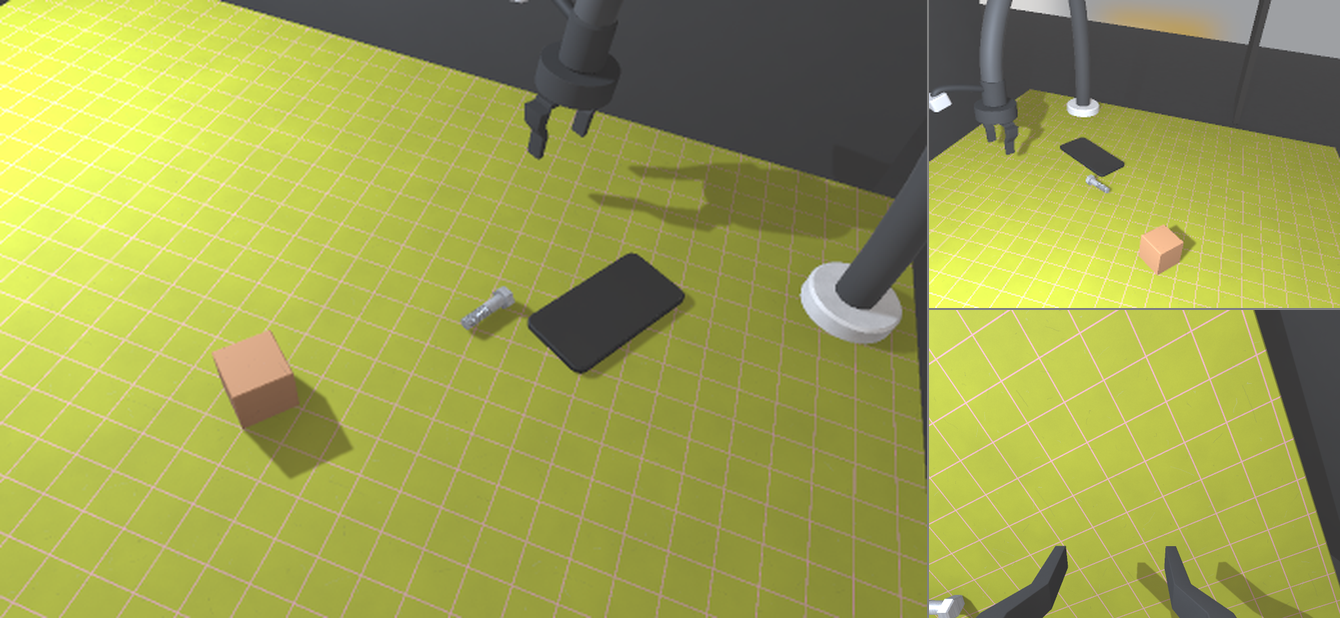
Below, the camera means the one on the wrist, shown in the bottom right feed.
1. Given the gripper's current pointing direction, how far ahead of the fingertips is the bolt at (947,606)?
About 3.9cm.
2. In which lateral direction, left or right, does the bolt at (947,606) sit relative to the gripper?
Confirmed: left.
